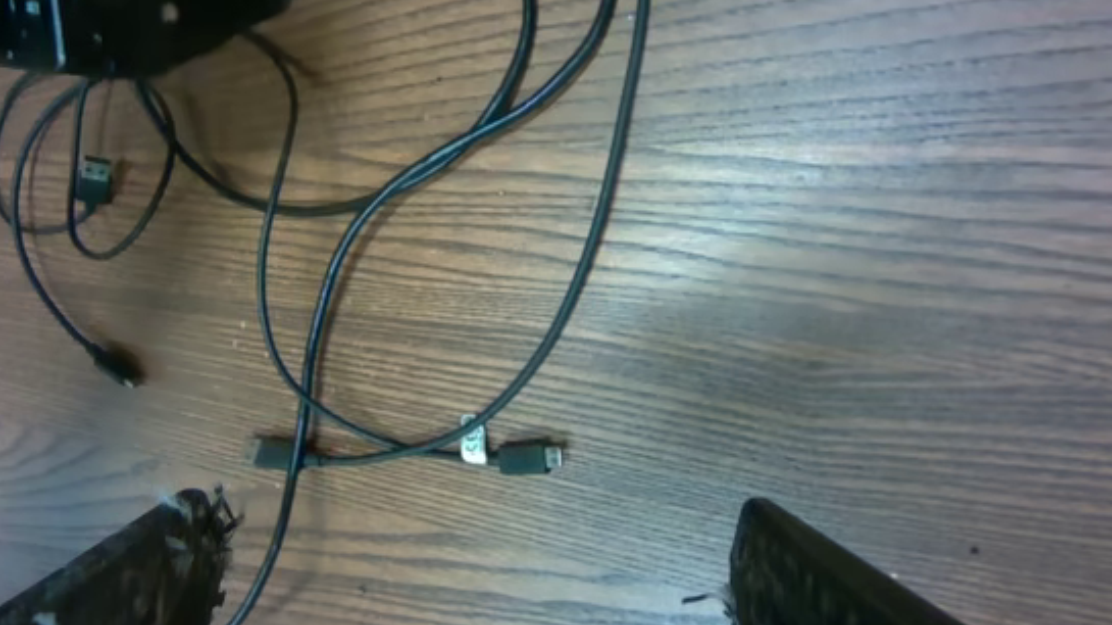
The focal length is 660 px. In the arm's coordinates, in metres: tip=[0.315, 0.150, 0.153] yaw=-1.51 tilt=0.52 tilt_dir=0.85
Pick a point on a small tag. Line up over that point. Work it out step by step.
Small tag: at (474, 442)
Where the gripper would land: (657, 355)
Offset right in the picture ≈ -0.074 m
Offset up in the picture ≈ -0.041 m
Picture right, in the arm's axes = (cos(yaw), sin(yaw)) = (cos(-1.51), sin(-1.51)) = (0.061, -0.998)
Picture up, in the arm's axes = (-sin(yaw), cos(yaw)) = (0.998, 0.061)
Move = offset right × picture right + offset up × picture up = -0.074 × (0.061, -0.998) + (-0.041) × (0.998, 0.061) = (-0.045, 0.071) m
Goal = tip + move = (0.315, 0.150) + (-0.045, 0.071) = (0.270, 0.221) m
Length of the move = √((-0.045)² + 0.071²) = 0.084 m
Lined up already (within 0.02 m)? 0.084 ≥ 0.02, so no
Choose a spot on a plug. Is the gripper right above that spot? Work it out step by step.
Plug: at (527, 458)
Where the gripper would land: (657, 355)
Offset right in the picture ≈ -0.049 m
Offset up in the picture ≈ -0.043 m
Picture right, in the arm's axes = (cos(yaw), sin(yaw)) = (cos(-1.51), sin(-1.51)) = (0.061, -0.998)
Picture up, in the arm's axes = (-sin(yaw), cos(yaw)) = (0.998, 0.061)
Move = offset right × picture right + offset up × picture up = -0.049 × (0.061, -0.998) + (-0.043) × (0.998, 0.061) = (-0.046, 0.046) m
Goal = tip + move = (0.315, 0.150) + (-0.046, 0.046) = (0.269, 0.196) m
Length of the move = √((-0.046)² + 0.046²) = 0.065 m
Lined up (within 0.02 m)? 0.065 ≥ 0.02, so no
